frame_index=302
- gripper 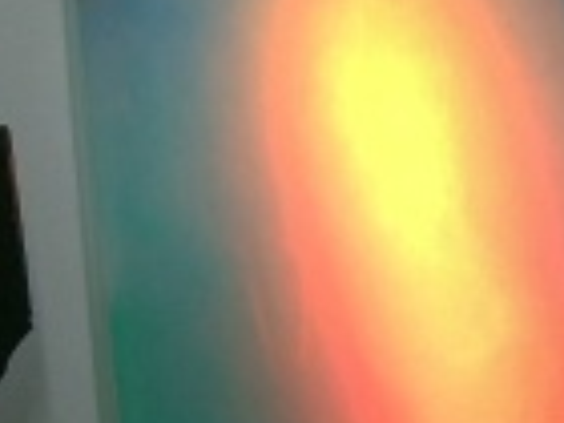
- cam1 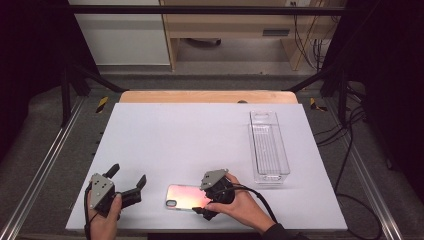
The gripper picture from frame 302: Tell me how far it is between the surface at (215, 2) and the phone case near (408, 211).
45 millimeters

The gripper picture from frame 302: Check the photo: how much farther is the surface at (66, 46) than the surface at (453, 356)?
21 millimeters

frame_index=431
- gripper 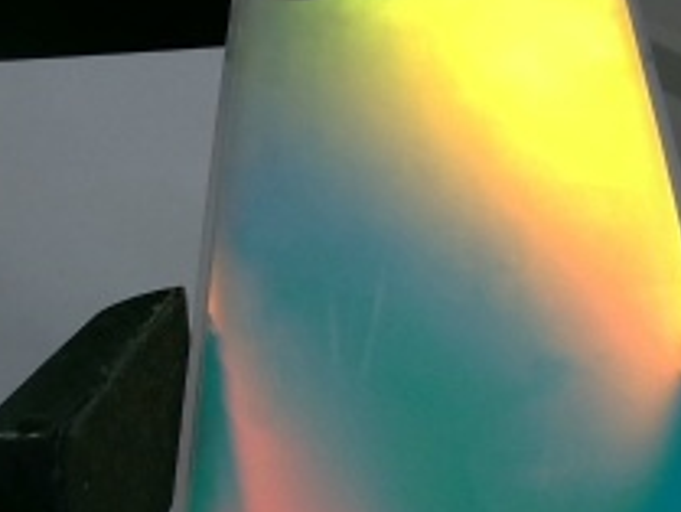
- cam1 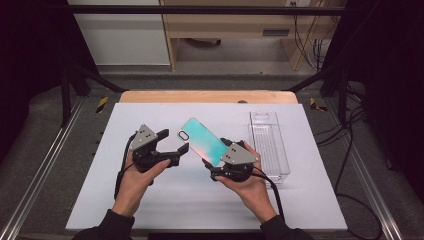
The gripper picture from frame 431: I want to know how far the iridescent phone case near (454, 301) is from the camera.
95 millimeters

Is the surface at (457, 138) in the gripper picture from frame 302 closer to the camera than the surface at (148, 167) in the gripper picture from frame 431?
yes

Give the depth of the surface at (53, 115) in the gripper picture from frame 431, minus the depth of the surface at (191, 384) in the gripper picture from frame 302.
302 millimeters

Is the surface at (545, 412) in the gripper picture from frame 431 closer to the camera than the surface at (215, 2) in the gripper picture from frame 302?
yes

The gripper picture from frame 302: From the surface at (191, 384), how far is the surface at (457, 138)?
49 millimeters

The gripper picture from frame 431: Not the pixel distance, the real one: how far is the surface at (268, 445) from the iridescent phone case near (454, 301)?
31 millimeters

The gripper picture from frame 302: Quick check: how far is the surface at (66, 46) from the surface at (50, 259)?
34 millimeters

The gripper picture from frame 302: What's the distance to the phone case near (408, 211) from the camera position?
121 millimeters

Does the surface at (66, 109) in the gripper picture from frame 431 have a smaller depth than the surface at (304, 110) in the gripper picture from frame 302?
no

